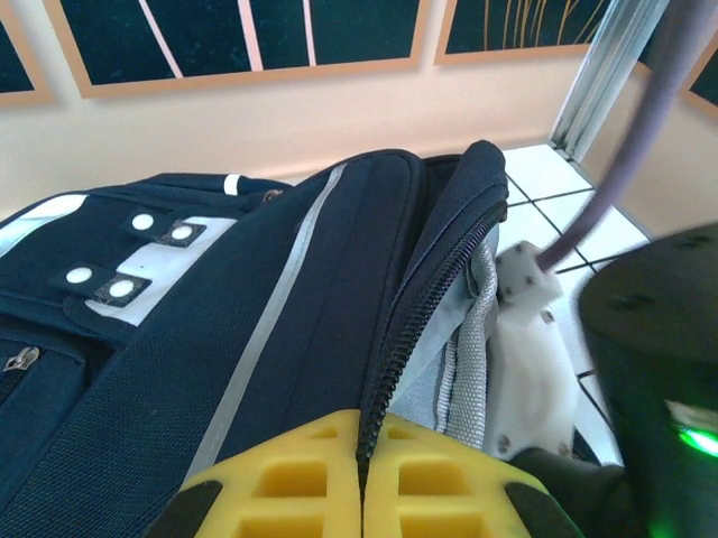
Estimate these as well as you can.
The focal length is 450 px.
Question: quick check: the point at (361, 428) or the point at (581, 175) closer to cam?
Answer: The point at (361, 428).

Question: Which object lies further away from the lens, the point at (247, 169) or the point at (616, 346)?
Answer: The point at (247, 169).

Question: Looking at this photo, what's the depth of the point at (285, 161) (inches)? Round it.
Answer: Roughly 20 inches.

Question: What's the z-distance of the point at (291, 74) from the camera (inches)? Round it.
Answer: Roughly 17 inches.

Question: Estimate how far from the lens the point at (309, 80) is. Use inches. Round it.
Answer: Roughly 18 inches.

